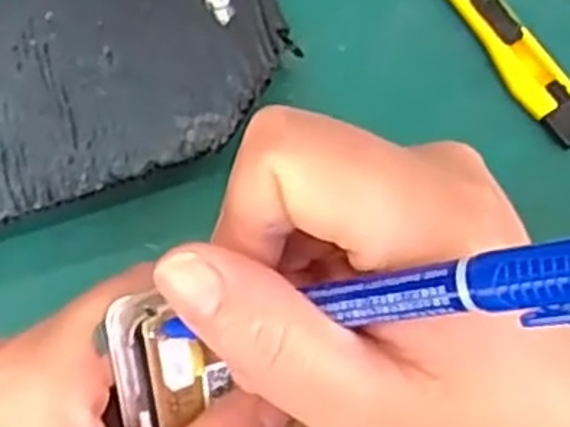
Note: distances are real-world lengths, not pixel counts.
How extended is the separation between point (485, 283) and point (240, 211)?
0.05m

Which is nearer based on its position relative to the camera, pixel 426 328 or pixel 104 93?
pixel 426 328

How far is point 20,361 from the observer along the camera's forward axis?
0.22 metres

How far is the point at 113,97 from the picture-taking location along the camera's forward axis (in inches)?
12.25

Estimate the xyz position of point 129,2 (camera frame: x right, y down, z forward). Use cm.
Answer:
(-5.6, -7.6, 32.7)

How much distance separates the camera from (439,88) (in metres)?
0.34

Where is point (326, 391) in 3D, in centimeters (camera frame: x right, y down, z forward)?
(0.8, 3.6, 18.4)

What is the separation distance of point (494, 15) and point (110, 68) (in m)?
0.14

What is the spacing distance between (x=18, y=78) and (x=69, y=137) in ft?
0.10

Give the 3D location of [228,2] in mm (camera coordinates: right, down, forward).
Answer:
(-20, -75, 322)

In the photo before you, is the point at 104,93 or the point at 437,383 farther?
the point at 104,93

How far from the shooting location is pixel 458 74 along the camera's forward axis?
0.34 m

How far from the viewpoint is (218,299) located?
0.585 ft

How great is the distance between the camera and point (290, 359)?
17.9cm

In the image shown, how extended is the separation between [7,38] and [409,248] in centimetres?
20.3

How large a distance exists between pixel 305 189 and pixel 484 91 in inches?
6.79

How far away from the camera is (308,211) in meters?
0.18

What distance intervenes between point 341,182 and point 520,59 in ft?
0.58

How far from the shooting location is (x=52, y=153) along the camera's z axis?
0.995ft

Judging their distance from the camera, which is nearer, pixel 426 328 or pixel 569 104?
pixel 426 328

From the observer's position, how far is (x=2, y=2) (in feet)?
1.09
